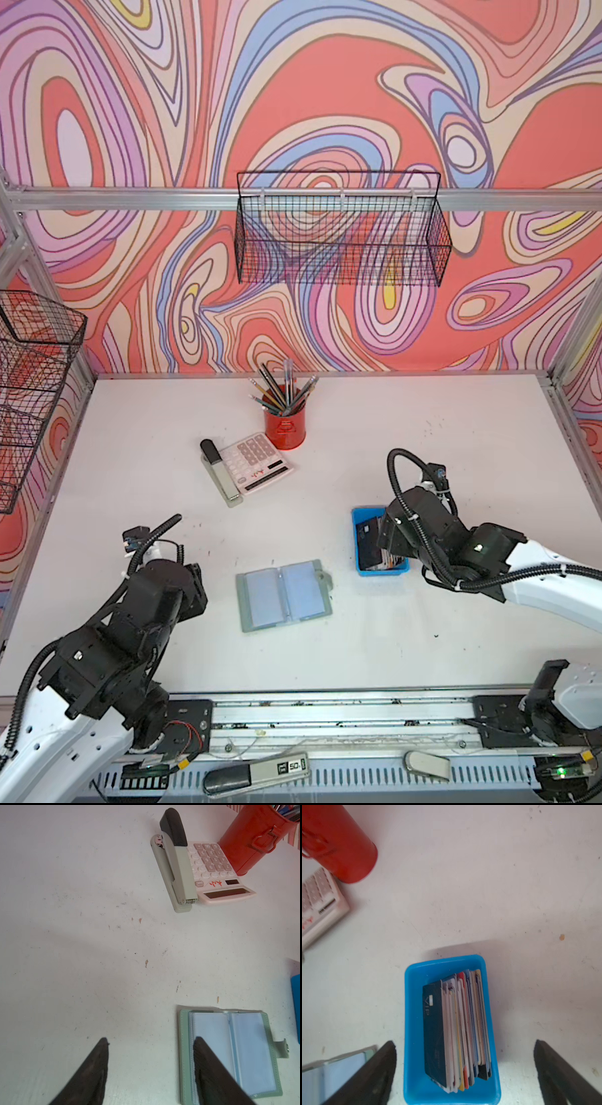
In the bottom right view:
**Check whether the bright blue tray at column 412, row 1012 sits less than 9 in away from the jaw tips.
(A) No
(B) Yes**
B

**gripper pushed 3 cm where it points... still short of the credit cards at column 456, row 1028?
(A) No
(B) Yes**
B

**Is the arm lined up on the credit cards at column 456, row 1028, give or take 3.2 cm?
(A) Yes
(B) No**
B

